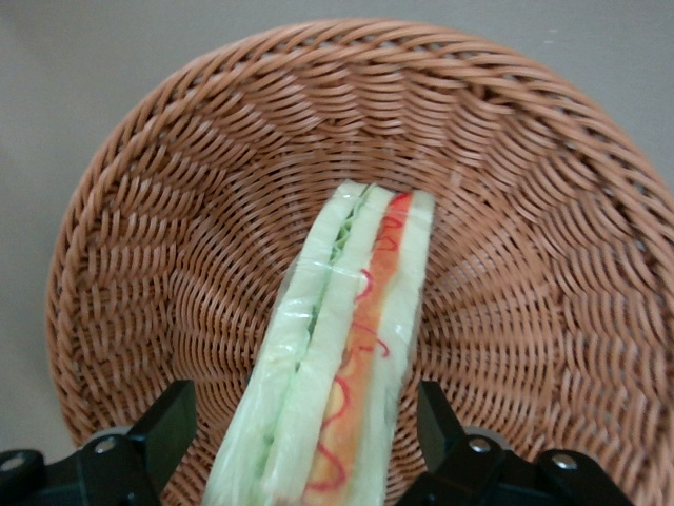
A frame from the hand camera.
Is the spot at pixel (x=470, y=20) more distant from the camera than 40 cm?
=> no
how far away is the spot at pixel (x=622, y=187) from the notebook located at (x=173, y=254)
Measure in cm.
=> not in this picture
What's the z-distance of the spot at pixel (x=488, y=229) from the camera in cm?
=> about 20.1 cm
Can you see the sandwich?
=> yes
